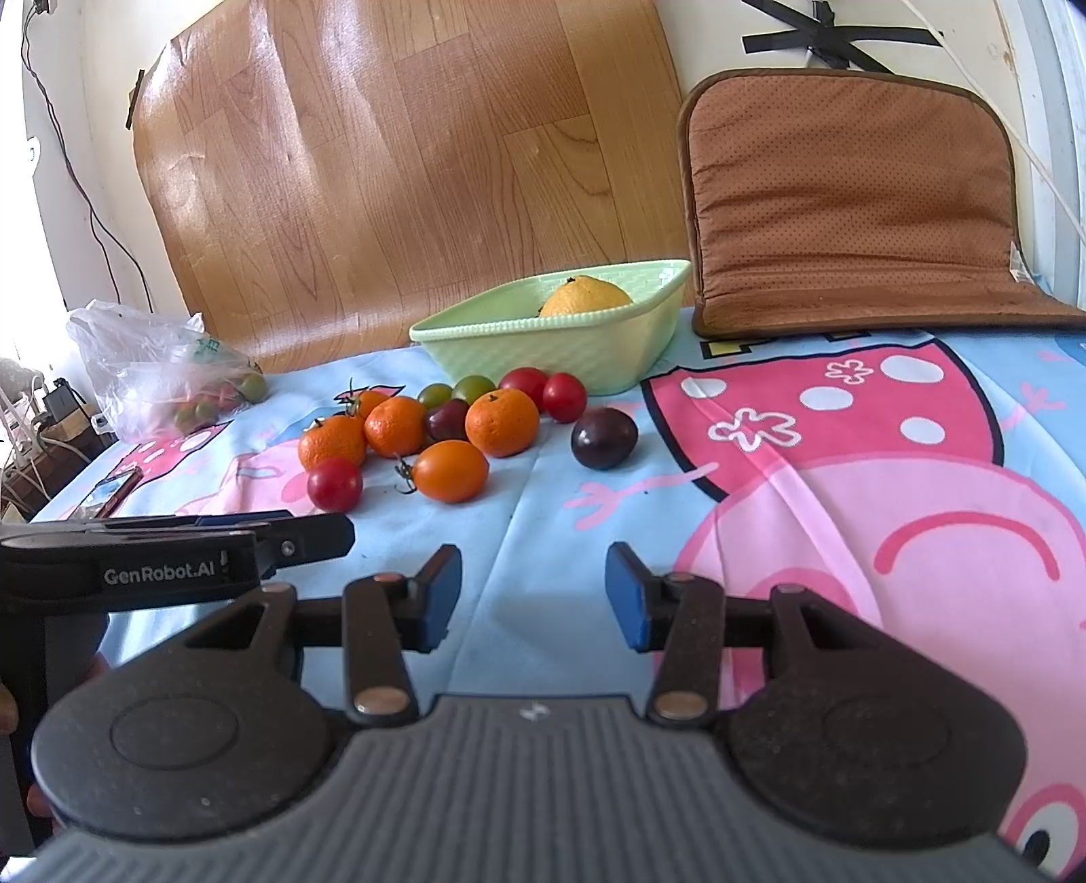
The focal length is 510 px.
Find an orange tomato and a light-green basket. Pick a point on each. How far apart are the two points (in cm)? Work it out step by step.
Orange tomato: pixel (450, 470), depth ~ 22.6 cm
Light-green basket: pixel (495, 332), depth ~ 29.3 cm
Gap across the image ~ 7.8 cm
Depth gap = 29.3 - 22.6 = 6.7 cm
Distance = sqrt(gap across the image**2 + depth gap**2) = sqrt(7.8**2 + 6.7**2) = 10.3 cm
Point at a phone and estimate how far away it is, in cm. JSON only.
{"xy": [100, 504], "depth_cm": 35.0}
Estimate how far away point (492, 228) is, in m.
0.514
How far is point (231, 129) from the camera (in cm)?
50.2
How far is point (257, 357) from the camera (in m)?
0.678
